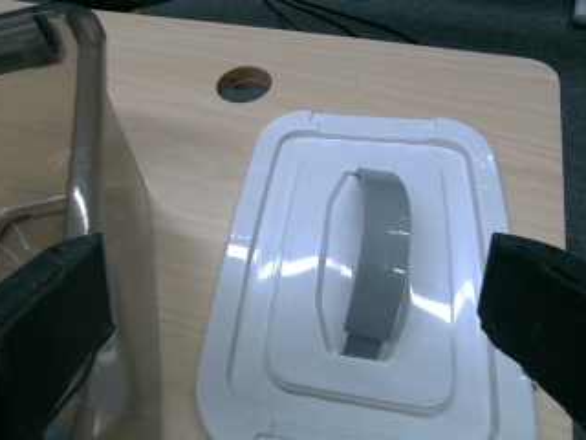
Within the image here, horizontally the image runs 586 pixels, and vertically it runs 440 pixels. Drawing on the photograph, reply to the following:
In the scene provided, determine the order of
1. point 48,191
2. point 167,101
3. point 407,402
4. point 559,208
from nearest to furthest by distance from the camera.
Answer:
point 407,402 < point 559,208 < point 48,191 < point 167,101

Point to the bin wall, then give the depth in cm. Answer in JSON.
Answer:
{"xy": [101, 184], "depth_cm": 13.7}

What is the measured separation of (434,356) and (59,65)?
0.269 meters

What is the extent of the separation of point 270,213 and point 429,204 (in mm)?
105

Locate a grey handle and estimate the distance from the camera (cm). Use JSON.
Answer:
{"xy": [378, 263], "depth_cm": 20.7}

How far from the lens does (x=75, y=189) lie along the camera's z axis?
126 mm

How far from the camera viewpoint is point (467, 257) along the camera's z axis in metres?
0.250

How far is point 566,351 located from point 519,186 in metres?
0.238

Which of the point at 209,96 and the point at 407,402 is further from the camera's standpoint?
the point at 209,96

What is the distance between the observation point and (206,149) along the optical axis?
31.0 cm

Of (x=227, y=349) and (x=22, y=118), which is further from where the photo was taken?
(x=22, y=118)

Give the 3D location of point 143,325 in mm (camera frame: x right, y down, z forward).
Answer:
(-79, 56, 205)

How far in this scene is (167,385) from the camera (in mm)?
218

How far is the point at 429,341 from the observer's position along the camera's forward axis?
0.226 m

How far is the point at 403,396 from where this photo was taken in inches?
8.35

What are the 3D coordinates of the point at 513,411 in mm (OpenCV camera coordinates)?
(110, 96, 207)

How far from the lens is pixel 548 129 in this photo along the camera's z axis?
0.306 meters

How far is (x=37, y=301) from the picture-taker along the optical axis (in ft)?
0.191

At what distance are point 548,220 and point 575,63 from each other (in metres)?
1.242
